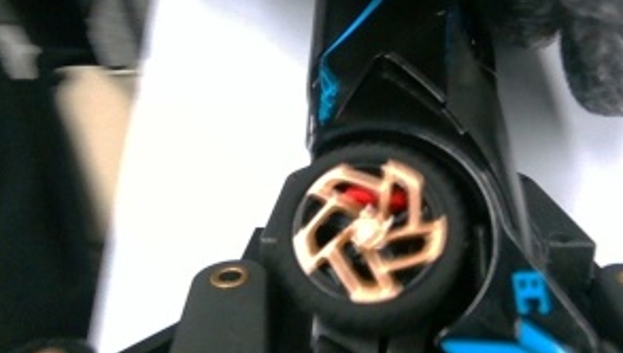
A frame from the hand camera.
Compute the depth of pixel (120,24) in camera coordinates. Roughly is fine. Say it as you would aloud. One hundred eleven centimetres.
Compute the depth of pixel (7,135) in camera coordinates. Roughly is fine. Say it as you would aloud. Twenty-four centimetres.
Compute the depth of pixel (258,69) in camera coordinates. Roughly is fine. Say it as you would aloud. Fifteen centimetres.
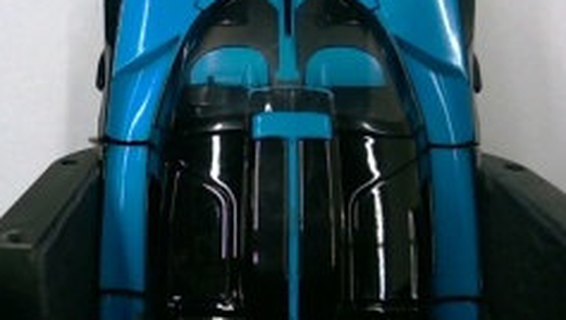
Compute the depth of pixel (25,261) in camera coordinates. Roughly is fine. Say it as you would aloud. Six centimetres.
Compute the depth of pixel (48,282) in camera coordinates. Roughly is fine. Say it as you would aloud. Six centimetres.
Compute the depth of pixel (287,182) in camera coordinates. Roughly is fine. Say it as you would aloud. Eight centimetres.
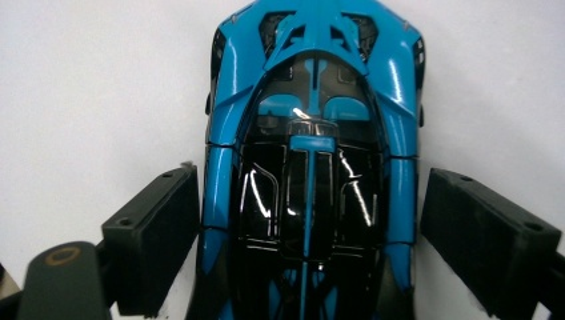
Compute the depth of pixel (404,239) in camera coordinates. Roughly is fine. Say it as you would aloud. Seven centimetres.
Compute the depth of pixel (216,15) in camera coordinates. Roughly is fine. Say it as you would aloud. Twelve centimetres.
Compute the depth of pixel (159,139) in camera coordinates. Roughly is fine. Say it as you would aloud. Twelve centimetres.
